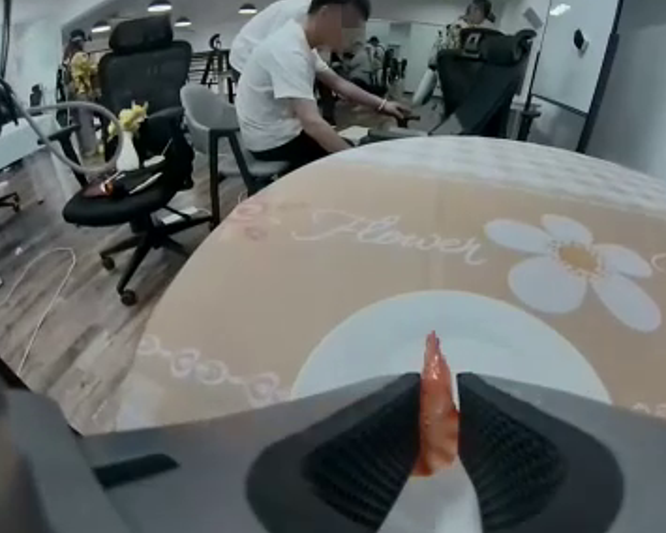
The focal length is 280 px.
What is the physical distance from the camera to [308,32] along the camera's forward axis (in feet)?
3.194

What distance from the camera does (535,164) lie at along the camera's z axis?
40.3cm

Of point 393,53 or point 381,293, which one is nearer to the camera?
point 381,293

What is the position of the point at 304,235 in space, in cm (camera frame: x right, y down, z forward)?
(-2.4, -2.6, 24.9)

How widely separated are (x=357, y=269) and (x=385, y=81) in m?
5.911

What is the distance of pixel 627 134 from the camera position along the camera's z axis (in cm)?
72.2

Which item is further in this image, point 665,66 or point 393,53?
point 393,53

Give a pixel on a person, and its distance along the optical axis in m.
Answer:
(295, 74), 0.960 m

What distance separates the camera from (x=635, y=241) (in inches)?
7.73

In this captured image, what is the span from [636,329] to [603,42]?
3.767 ft

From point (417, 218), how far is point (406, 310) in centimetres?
13.1

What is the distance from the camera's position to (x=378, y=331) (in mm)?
152

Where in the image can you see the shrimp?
(434, 411)

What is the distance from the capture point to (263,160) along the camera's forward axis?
1.281 metres

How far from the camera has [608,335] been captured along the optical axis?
12.7 cm

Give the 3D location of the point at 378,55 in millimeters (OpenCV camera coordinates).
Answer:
(585, -3981, 4558)

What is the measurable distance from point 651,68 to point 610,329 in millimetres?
1407

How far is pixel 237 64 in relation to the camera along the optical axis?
137.0cm

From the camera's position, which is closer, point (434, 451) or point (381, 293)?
point (434, 451)
